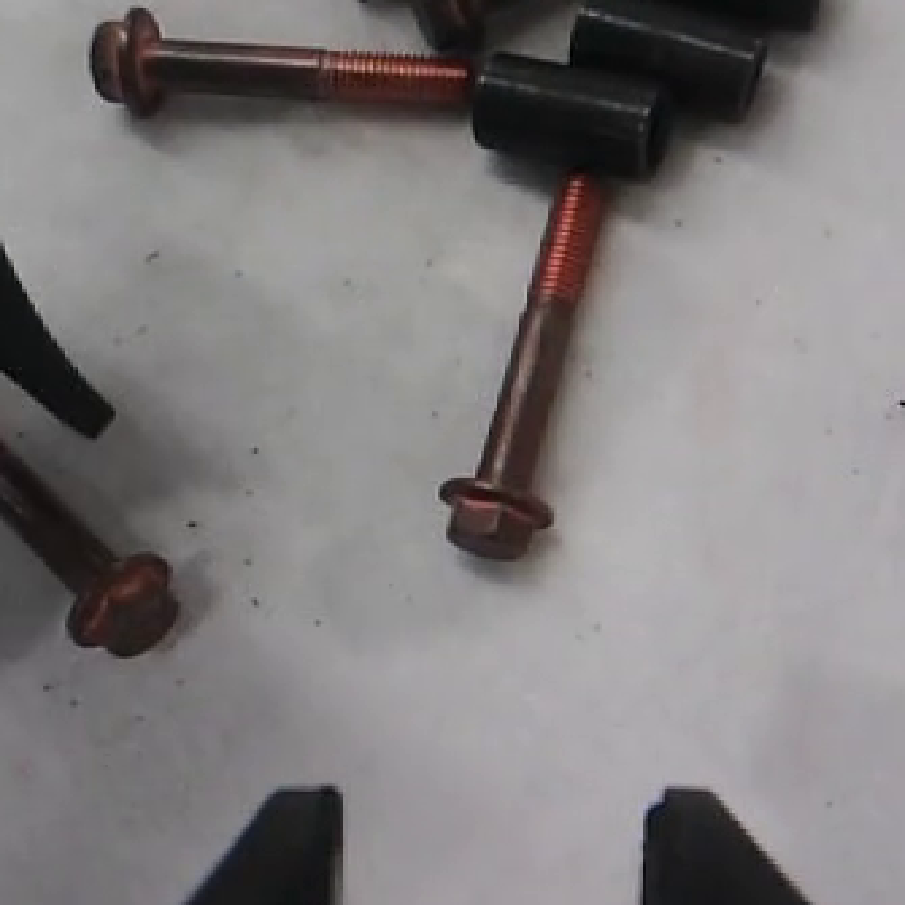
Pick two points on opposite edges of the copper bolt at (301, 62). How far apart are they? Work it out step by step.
Actual size ≈ 7.2 cm
Opposite edges: (90, 62), (466, 62)
Apparent size = 466 − 90 = 376 px
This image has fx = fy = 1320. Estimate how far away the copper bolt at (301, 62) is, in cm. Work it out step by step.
Distance from the camera = focal length × actual size ÷ apparent size = 1320 × 7.2 ÷ 376 = 25.3 cm
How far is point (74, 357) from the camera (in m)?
0.26
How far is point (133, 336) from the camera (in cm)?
25.4
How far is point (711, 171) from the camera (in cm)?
24.6
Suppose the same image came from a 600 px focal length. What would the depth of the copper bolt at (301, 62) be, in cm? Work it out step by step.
Distance from the camera = focal length × actual size ÷ apparent size = 600 × 7.2 ÷ 376 = 11.5 cm
